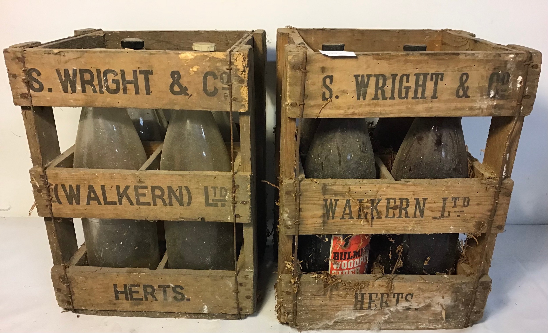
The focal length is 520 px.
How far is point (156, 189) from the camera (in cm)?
63.4
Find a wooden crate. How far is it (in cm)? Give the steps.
Pixel: (146, 184)
Edges: (122, 31), (172, 316)
Apparent size = √((172 - 122)² + (316 - 31)²) = 289 px
Real size ≈ 35.2 cm
Distance from the camera = focal length × real size / apparent size = 520 × 35.2 / 289 = 63.3 cm
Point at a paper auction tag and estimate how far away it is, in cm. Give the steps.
Pixel: (338, 53)
Edges: (319, 52), (355, 54)
Apparent size = √((355 - 319)² + (54 - 52)²) = 36 px
Real size ≈ 3.9 cm
Distance from the camera = focal length × real size / apparent size = 520 × 3.9 / 36 = 56.3 cm
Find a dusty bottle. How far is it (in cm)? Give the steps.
Pixel: (116, 153)
Edges: (100, 107), (126, 266)
Apparent size = √((126 - 100)² + (266 - 107)²) = 161 px
Real size ≈ 21.5 cm
Distance from the camera = focal length × real size / apparent size = 520 × 21.5 / 161 = 69.4 cm
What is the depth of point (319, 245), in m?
0.676
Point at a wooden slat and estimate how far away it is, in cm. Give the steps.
Pixel: (249, 161)
Edges: (251, 36), (253, 297)
Apparent size = √((253 - 251)² + (297 - 36)²) = 261 px
Real size ≈ 31.3 cm
Distance from the camera = focal length × real size / apparent size = 520 × 31.3 / 261 = 62.4 cm
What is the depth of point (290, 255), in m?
0.653
